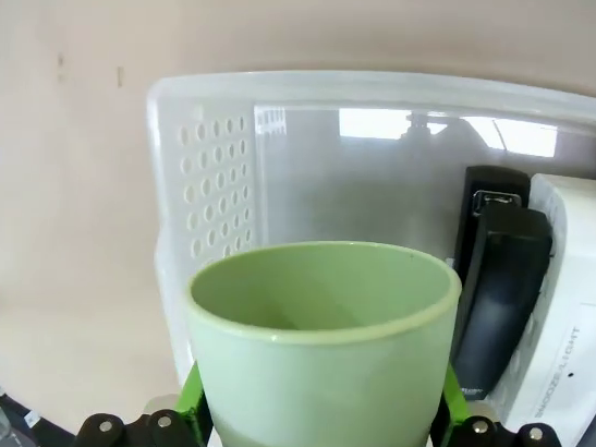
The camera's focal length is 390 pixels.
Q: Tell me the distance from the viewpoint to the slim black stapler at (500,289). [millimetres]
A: approx. 137 millimetres
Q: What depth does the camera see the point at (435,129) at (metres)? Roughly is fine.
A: approx. 0.18 metres
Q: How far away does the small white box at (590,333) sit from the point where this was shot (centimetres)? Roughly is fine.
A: approx. 12 centimetres
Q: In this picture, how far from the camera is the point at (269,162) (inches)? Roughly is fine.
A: approx. 8 inches
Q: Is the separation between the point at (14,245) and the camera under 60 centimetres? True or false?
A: true
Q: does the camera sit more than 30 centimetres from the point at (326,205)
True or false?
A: false
